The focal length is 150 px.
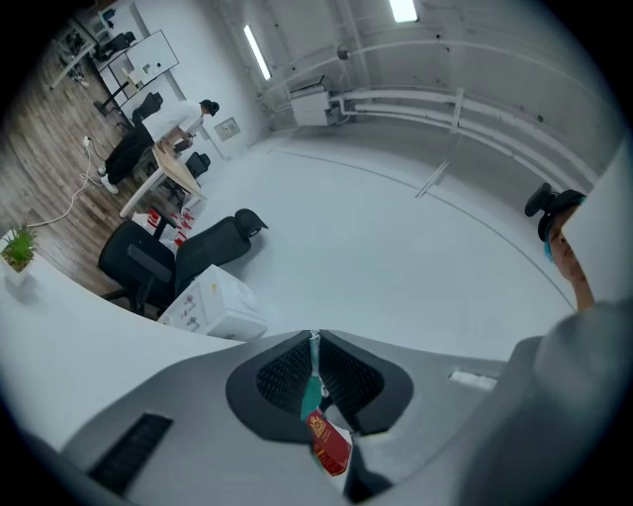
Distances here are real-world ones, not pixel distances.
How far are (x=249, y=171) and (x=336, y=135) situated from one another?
156.1cm

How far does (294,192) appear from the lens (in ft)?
4.462

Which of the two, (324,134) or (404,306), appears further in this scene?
(324,134)

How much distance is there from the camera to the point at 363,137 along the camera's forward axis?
5.921 feet

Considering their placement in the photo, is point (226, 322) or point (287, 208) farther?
point (287, 208)

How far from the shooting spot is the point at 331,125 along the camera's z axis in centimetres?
231.8

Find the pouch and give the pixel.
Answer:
(313, 396)

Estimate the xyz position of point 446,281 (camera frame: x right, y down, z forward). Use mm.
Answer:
(644, 129, 596)

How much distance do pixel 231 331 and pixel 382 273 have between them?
74.9 centimetres

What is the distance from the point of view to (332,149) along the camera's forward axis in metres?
1.752

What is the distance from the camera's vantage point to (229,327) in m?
0.523

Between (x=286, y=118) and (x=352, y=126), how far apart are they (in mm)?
2098

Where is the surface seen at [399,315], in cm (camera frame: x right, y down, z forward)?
(37.3, 27.2, 59.3)

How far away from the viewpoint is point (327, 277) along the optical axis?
796mm

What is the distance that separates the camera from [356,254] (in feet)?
2.697

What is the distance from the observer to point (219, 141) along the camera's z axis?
120.26 inches

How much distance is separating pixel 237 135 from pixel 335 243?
181.23 inches

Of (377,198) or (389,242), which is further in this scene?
(377,198)
